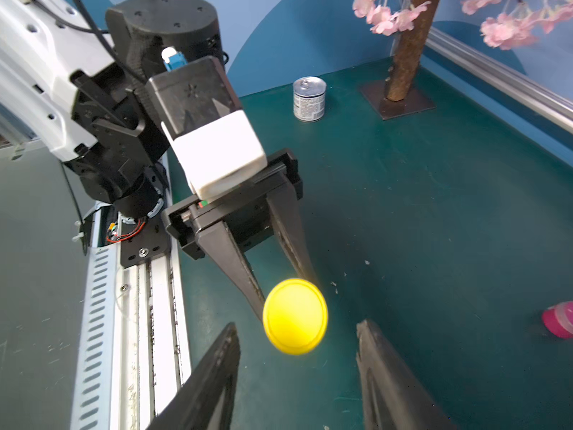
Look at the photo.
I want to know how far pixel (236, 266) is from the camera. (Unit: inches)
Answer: 6.4 in
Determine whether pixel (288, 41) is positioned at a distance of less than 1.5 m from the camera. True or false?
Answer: true
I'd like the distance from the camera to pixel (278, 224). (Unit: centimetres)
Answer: 17.4 cm
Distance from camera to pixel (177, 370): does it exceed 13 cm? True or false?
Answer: true
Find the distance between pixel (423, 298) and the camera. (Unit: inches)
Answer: 13.1 in
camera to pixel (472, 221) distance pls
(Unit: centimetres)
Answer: 39.3 cm
